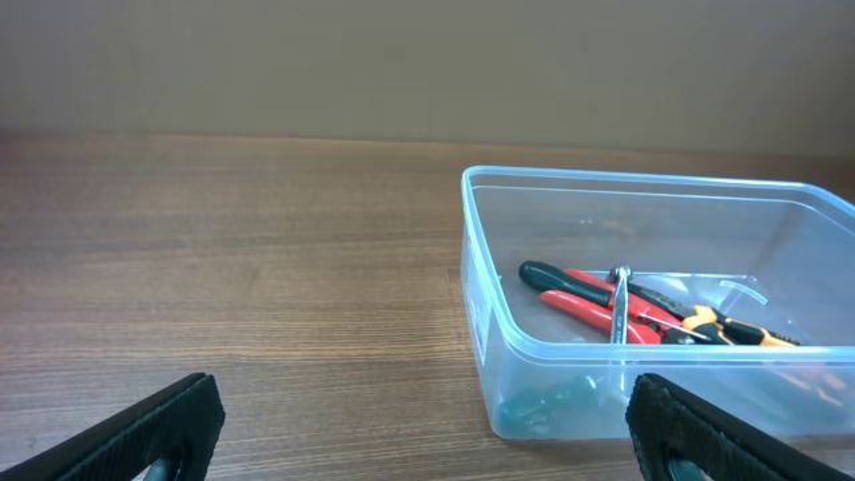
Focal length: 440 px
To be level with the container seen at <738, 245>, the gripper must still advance 0.28m.
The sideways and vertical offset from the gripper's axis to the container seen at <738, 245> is 0.28m right and 0.10m down.
